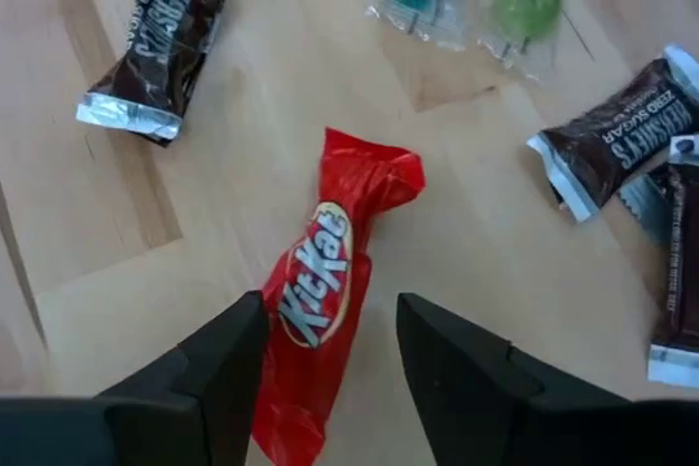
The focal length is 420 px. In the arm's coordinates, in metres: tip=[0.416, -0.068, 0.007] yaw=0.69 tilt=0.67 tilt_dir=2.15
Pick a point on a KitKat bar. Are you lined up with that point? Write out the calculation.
KitKat bar: pixel (316, 291)
Where the gripper would land if it went straight down: (332, 309)
Gap right in the image ≈ -0.006 m
Gap up in the image ≈ 0.002 m
Image right, in the arm's axes = (cos(yaw), sin(yaw)) = (cos(0.69), sin(0.69)) = (0.771, 0.637)
Image up, in the arm's axes = (-sin(yaw), cos(yaw)) = (-0.637, 0.771)
Move = gap right × image right + gap up × image up = -0.006 × (0.771, 0.637) + 0.002 × (-0.637, 0.771) = (-0.006, -0.002) m
New position = tip + move = (0.416, -0.068) + (-0.006, -0.002) = (0.410, -0.070) m
Distance to move = √((-0.006)² + (-0.002)²) = 0.006 m
Lined up (within 0.02 m)? 0.006 < 0.02, so yes
